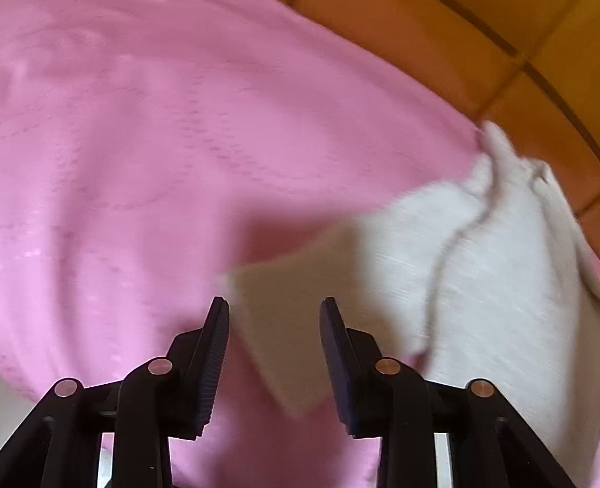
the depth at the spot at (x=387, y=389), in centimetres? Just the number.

7.1

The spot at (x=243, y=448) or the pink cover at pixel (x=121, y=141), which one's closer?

spot at (x=243, y=448)

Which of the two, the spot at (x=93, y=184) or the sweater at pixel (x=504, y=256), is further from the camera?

sweater at pixel (x=504, y=256)

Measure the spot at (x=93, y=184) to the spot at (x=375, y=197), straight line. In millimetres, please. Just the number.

190

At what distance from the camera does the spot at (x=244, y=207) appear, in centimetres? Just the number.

19.0

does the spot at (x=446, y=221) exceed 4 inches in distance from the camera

yes

